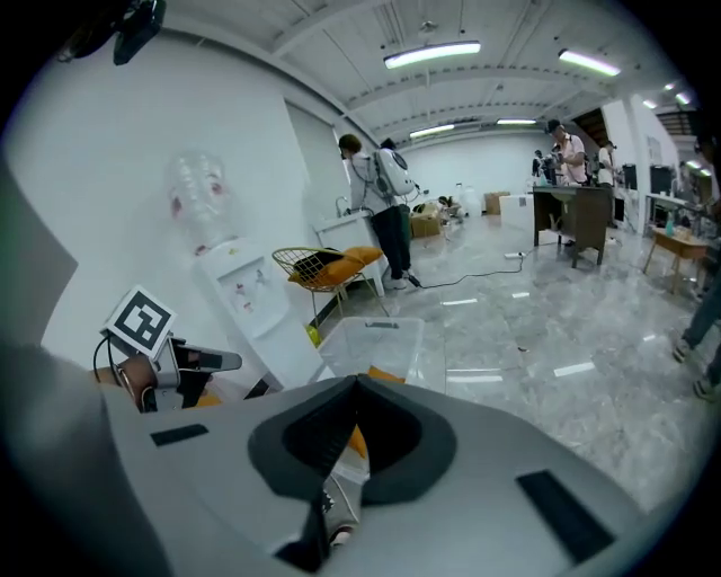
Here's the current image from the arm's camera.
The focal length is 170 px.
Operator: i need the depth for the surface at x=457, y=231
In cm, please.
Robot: 309.2 cm
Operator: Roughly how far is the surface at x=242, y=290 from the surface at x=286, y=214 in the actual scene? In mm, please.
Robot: 834 mm
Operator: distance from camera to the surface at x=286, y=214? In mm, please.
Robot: 1196 mm
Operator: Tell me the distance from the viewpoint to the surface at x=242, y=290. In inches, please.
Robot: 24.5 in
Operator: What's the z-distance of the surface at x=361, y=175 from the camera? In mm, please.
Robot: 1241 mm
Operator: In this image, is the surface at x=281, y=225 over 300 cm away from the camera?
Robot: nope
